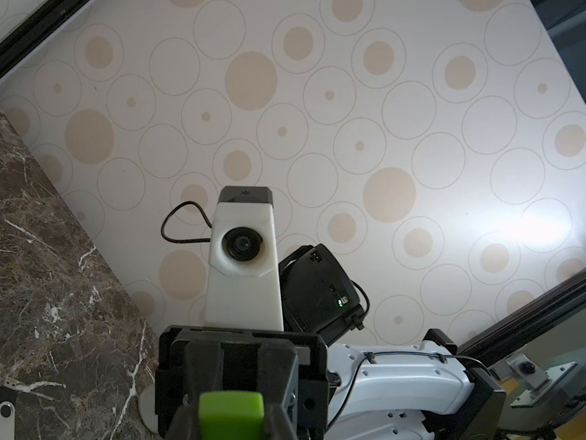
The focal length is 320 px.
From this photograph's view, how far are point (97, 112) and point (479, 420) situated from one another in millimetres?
780

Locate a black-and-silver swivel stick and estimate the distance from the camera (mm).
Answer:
(3, 423), 228 mm

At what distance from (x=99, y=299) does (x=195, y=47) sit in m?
0.493

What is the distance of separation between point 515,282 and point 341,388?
589 mm

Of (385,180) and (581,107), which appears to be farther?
(581,107)

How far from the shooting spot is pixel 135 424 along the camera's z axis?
15.74 inches

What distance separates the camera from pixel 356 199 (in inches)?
27.79

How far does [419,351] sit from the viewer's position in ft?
1.380

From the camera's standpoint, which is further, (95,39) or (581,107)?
(581,107)

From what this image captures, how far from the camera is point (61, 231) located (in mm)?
489

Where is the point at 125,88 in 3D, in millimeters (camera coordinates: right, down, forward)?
(-347, -254, 622)

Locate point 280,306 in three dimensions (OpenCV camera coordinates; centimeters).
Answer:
(-0.9, 5.0, 19.8)

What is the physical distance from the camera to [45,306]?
1.187ft

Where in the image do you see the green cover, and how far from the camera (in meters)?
(230, 413), 0.080 meters

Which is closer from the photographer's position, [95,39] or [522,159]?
[95,39]

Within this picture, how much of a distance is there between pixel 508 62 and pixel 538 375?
0.573m

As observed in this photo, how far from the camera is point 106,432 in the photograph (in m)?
0.344

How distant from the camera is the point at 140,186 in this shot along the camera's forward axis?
0.638 meters

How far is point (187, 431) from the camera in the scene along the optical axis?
0.075 m
